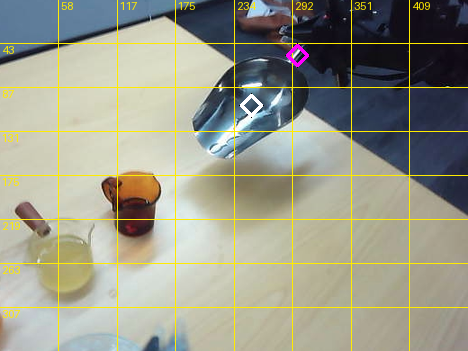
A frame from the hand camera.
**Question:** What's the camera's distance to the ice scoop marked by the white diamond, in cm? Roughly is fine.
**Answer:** 53 centimeters

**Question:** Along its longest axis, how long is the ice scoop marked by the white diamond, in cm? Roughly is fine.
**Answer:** 17 centimeters

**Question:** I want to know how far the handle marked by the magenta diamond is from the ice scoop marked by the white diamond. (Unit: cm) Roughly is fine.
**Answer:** 12 centimeters

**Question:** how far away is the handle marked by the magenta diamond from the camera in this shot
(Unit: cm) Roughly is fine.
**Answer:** 59 centimeters

